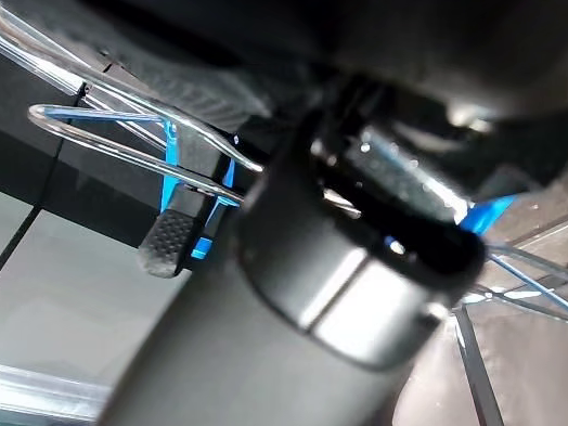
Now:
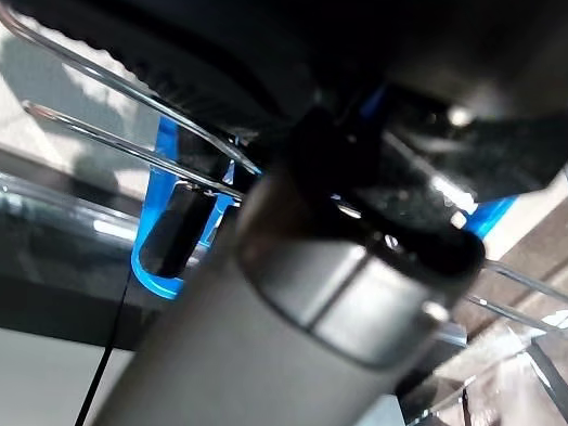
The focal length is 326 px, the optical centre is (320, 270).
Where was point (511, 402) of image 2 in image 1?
[426, 353]
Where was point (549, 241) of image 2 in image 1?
[510, 217]
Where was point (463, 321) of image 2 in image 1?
hidden
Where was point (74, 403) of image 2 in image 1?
out of view
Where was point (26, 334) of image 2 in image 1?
out of view
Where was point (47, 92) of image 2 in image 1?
out of view
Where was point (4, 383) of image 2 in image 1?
out of view
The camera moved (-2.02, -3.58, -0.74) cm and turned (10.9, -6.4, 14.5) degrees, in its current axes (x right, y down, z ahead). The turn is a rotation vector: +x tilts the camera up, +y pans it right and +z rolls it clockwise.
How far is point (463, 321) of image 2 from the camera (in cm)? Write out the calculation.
Match in image 1: hidden, so can't triangulate
Depth by eye ≈ 94.4 cm
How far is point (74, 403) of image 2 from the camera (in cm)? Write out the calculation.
Match in image 1: out of view, so can't triangulate
Depth by eye ≈ 62.5 cm
